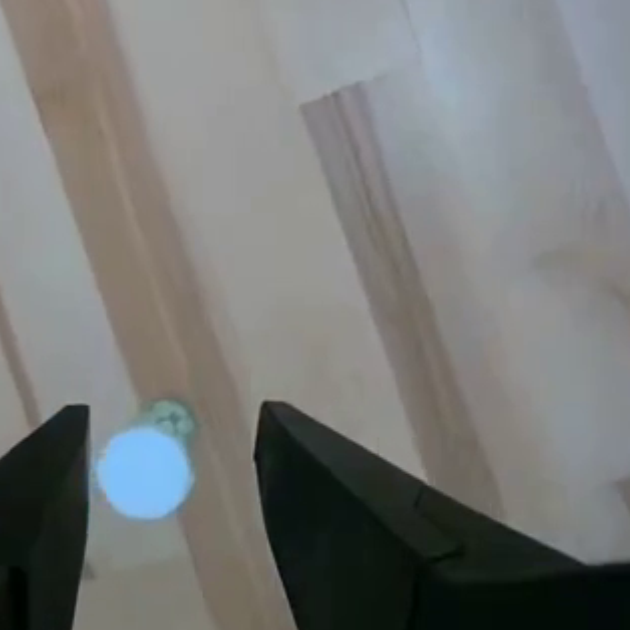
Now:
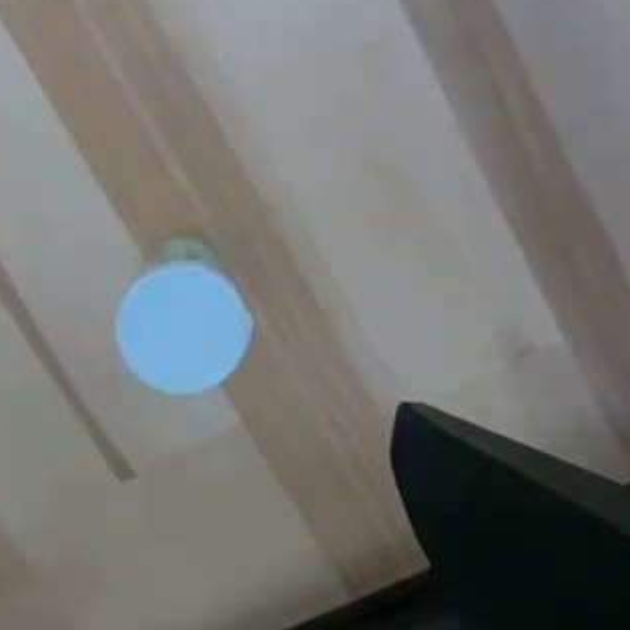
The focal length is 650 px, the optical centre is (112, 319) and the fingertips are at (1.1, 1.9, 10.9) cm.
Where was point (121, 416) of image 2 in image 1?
[93, 526]
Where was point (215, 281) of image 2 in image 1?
[170, 442]
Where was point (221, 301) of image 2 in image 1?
[171, 456]
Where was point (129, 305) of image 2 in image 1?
[108, 451]
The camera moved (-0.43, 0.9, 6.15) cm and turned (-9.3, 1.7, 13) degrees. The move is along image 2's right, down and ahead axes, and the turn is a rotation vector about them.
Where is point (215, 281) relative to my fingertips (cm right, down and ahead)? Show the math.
In image 1: (170, 442)
Lens distortion: small
Without the rotation = (170, 442) rotated by (9.3, -1.7, -13) degrees = (164, 322)
Shift in x = 164 - 215 = -51 px
Pixels from centre = 164 - 112 = 52 px
Depth = (focal length * move right - pixels from centre * move ahead) / shift = (650 * (-0.43) - 52 * 6.15) / (-51) = (-279.5 - 319.8) / (-51) = -599.3 / (-51) = 11.8 cm
Right of the camera = (x - centre x) * depth / focal length = (215 - 112) * 11.8 / 650 = 1.9 cm
Down from the camera = (y - centre y) * depth / focal length = (281 - 319) * 11.8 / 650 = -0.7 cm
Offset = (right, down, depth) - fingertips = (1.9, -0.7, 11.8) - (1.1, 1.9, 10.9) = (0.8, -2.6, 0.9) cm
Would the fingertips close on that exact spot? no
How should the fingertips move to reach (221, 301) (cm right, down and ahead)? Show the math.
In image 1: (171, 456)
Lens distortion: small
Without the rotation = (171, 456) rotated by (9.3, -1.7, -13) degrees = (168, 335)
Shift in x = 168 - 221 = -53 px
Pixels from centre = 168 - 112 = 56 px
Depth = (focal length * move right - pixels from centre * move ahead) / shift = (650 * (-0.43) - 56 * 6.15) / (-53) = (-279.5 - 344.4) / (-53) = -623.9 / (-53) = 11.8 cm
Right of the camera = (x - centre x) * depth / focal length = (221 - 112) * 11.8 / 650 = 2.0 cm
Down from the camera = (y - centre y) * depth / focal length = (301 - 319) * 11.8 / 650 = -0.3 cm
Offset = (right, down, depth) - fingertips = (2.0, -0.3, 11.8) - (1.1, 1.9, 10.9) = (0.9, -2.2, 0.9) cm
Would the fingertips close on that exact spot? no
